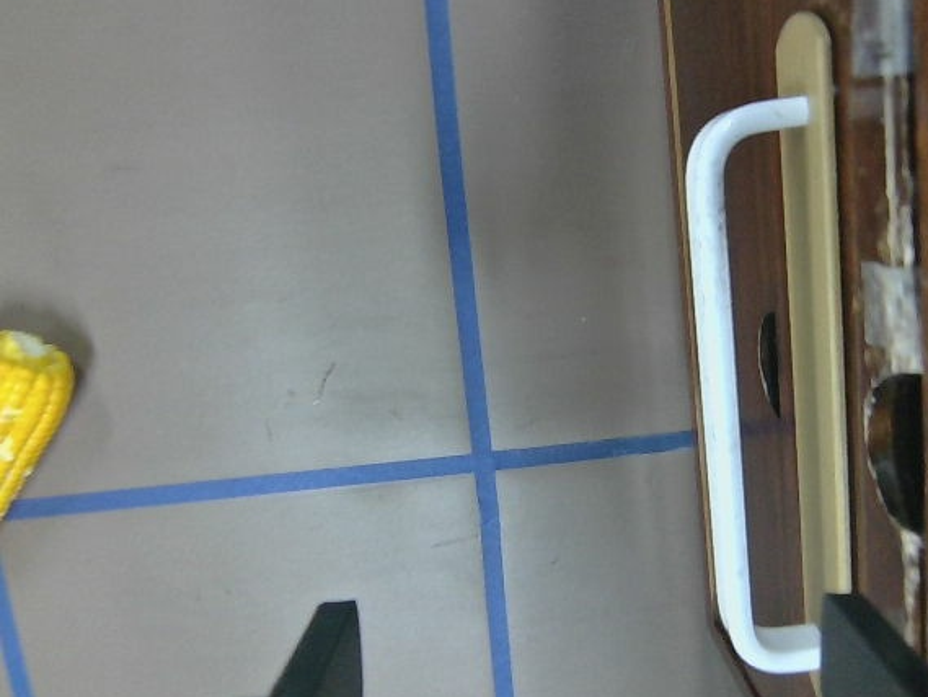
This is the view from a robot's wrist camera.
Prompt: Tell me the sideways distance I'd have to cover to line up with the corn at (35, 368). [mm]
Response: left 221

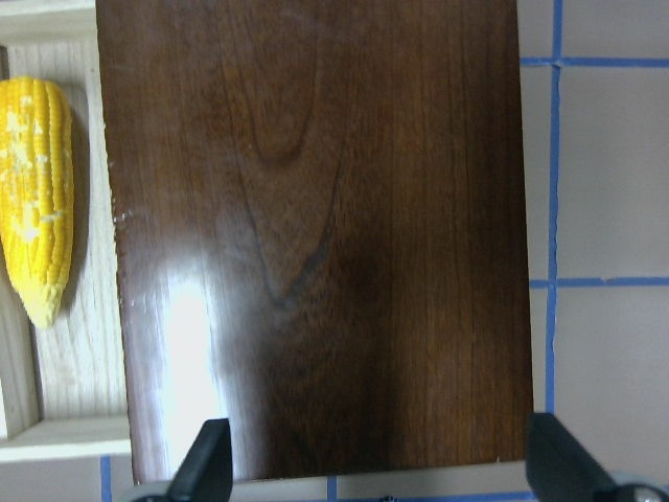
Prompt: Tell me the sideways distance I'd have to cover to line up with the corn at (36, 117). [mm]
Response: left 223

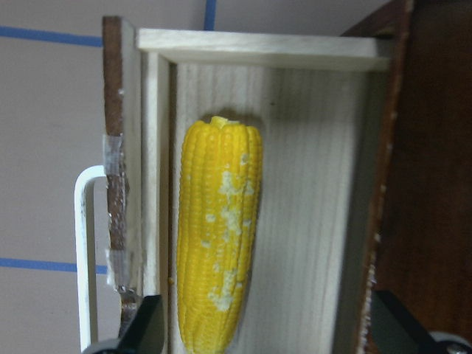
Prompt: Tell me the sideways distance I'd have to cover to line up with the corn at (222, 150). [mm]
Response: left 22

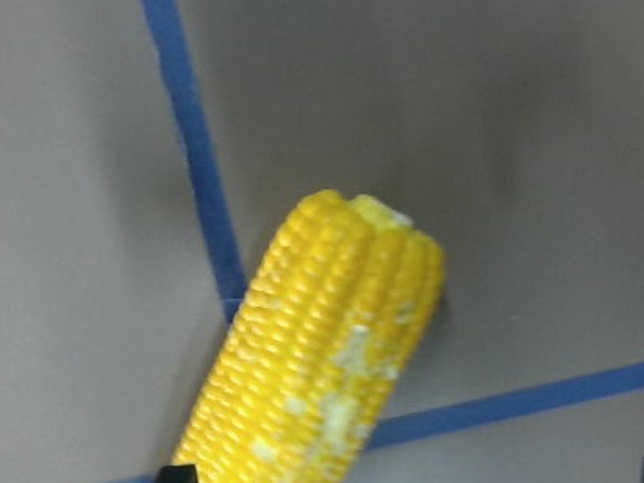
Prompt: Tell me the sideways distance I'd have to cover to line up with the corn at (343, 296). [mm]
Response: left 17

